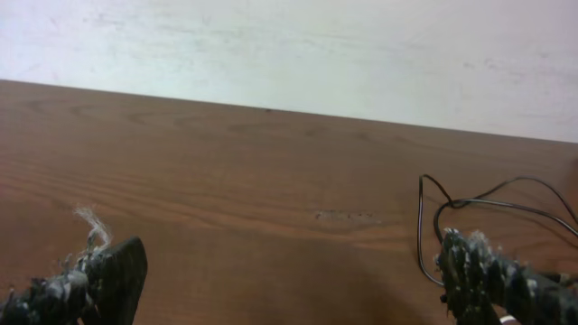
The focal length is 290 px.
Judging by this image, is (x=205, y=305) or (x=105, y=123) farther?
(x=105, y=123)

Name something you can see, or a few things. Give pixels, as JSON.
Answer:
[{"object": "black cable", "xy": [419, 226]}]

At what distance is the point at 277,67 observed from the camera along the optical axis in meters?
0.556

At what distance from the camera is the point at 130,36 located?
552 millimetres

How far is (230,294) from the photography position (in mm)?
258

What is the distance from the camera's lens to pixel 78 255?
0.279m

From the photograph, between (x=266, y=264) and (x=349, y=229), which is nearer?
(x=266, y=264)

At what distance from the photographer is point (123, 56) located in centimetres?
57.4

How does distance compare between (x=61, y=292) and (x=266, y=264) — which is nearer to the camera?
(x=61, y=292)

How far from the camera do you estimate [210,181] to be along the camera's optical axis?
39.1 cm

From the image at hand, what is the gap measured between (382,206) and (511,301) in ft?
1.050

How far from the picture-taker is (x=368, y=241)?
324 mm

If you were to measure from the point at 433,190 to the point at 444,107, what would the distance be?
0.771 ft

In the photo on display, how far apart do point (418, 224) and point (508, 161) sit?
283 mm

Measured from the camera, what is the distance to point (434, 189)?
0.417m

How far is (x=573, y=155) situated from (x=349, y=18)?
1.595 feet

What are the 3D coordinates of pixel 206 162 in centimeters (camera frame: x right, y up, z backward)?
(-11.6, -0.2, -42.7)

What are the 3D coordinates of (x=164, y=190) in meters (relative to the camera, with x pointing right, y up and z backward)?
(-0.153, -0.037, -0.368)
